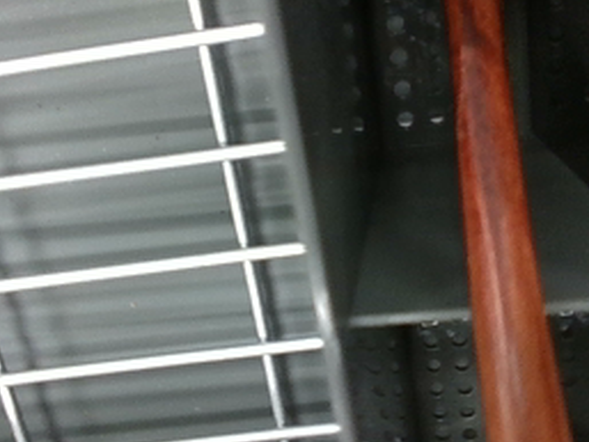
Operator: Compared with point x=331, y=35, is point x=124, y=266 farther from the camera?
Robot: Yes
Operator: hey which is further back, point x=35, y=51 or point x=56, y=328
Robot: point x=56, y=328
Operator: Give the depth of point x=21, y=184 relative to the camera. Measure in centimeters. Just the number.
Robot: 19.7
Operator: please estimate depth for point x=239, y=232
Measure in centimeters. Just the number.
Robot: 20.2
